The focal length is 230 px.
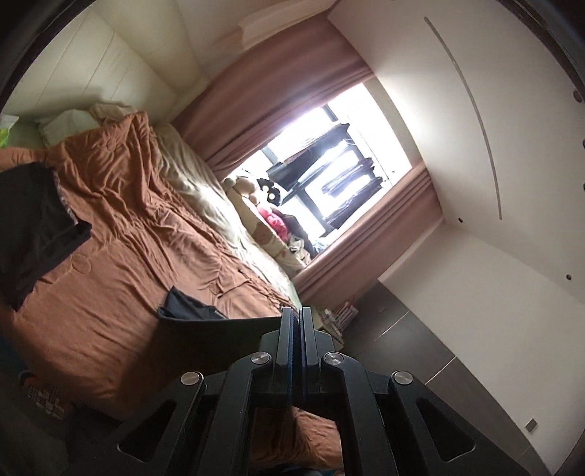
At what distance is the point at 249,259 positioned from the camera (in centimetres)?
143.9

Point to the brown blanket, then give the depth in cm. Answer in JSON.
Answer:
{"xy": [121, 256], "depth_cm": 47.7}

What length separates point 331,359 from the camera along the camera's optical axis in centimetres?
7.5

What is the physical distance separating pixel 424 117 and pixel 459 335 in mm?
1829

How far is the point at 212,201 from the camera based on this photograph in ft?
4.176

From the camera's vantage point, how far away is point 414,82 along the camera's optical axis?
1.105m

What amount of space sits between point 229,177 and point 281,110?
2.199ft

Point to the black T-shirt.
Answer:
(205, 322)

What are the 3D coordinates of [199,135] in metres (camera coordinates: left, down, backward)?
(0.673, -0.849, -1.358)

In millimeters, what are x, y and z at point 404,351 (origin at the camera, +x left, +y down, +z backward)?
(-985, 860, -1676)

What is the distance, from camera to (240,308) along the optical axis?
2.949ft

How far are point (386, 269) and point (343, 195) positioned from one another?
0.931m

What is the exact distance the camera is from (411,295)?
2.005 m

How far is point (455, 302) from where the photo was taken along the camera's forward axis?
5.372 feet

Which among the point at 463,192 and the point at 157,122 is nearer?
the point at 157,122

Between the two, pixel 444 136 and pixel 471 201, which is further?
pixel 471 201

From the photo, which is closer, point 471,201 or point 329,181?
point 471,201

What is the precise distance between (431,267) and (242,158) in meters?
2.089

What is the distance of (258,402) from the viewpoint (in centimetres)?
6.4
